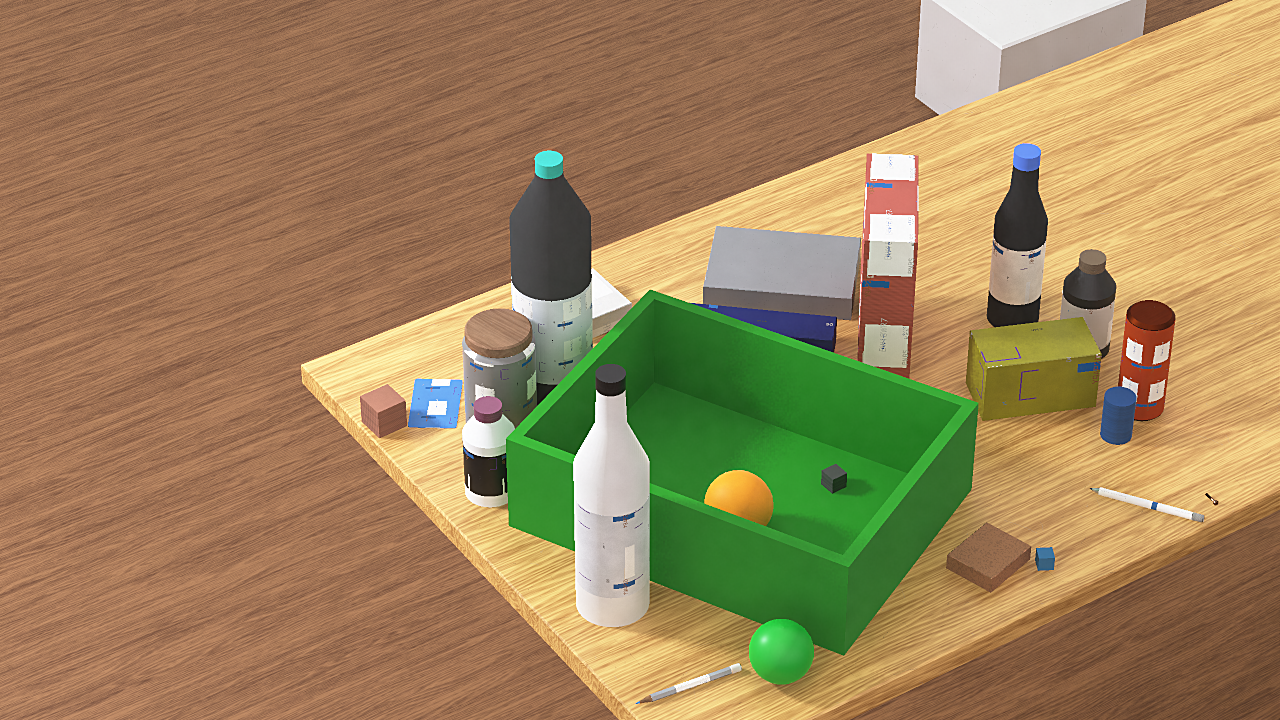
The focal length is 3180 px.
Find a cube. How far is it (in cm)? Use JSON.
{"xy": [383, 411], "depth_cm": 348.2}
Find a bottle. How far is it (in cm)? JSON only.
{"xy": [1018, 245], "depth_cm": 357.3}
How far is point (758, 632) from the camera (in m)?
3.17
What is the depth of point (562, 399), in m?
3.37
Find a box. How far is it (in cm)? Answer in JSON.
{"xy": [888, 262], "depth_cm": 345.7}
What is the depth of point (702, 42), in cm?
549.2
